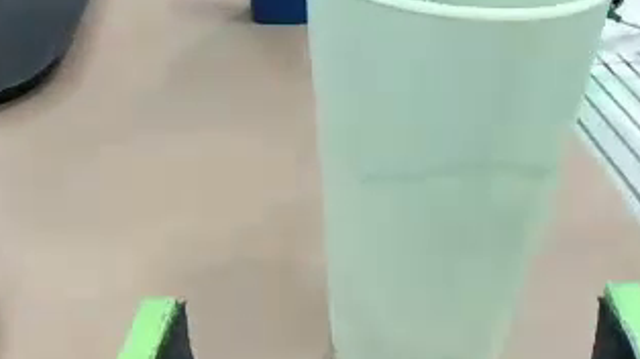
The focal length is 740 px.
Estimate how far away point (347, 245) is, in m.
0.220
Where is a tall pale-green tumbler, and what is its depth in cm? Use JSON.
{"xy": [455, 29], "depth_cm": 16.8}
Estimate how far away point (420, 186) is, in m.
0.194
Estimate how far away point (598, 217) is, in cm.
35.4
